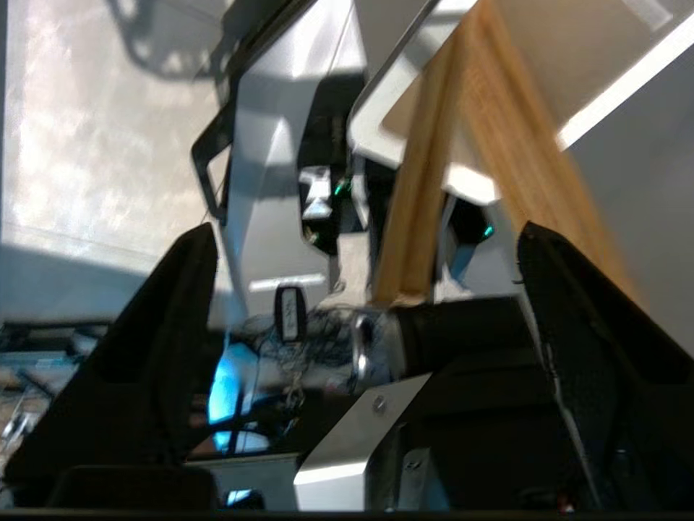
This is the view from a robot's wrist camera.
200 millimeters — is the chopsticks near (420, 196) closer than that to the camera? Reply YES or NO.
YES
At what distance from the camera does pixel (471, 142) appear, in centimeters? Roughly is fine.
18
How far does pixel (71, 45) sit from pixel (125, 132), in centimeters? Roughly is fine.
16
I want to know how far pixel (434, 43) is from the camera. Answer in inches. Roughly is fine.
5
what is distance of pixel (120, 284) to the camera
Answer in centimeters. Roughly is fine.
110
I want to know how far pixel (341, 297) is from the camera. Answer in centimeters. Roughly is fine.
123
